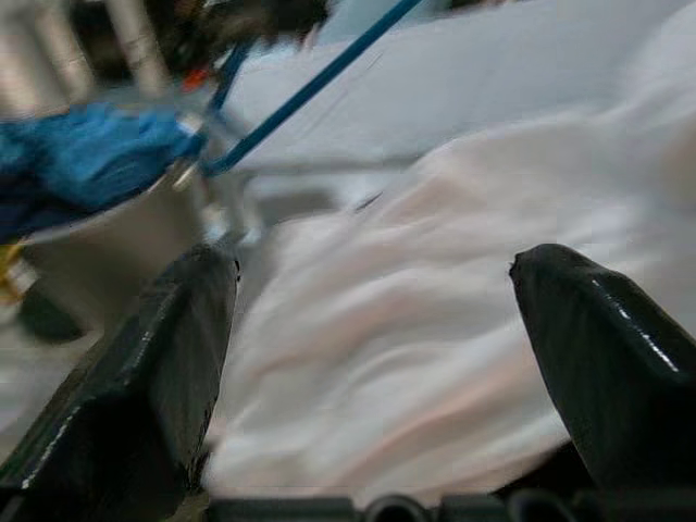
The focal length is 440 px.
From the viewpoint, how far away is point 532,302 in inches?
3.71

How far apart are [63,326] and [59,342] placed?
3.0cm

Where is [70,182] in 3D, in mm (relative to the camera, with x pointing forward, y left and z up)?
(594, 369, 96)

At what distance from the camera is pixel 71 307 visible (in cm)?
81.3

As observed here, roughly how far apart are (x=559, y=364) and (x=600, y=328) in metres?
0.016

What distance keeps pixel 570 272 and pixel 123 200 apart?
66.3cm

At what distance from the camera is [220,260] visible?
3.68 inches

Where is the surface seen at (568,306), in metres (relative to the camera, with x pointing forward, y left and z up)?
(0.080, -0.040, -0.009)

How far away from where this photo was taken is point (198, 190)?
28.40 inches

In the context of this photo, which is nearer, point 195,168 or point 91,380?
point 91,380

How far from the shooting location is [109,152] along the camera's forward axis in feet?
1.941

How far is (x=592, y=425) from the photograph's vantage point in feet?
0.244

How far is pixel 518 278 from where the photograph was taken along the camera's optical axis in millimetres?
100

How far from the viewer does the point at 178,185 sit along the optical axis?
26.87 inches

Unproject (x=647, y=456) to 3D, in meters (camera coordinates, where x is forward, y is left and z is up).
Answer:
(0.064, -0.044, -0.029)

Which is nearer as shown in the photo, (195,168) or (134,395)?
(134,395)

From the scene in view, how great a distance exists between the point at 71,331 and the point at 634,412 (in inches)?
39.39

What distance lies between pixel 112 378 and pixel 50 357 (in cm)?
97.3

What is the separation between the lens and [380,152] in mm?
318

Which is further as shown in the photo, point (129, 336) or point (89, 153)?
point (89, 153)
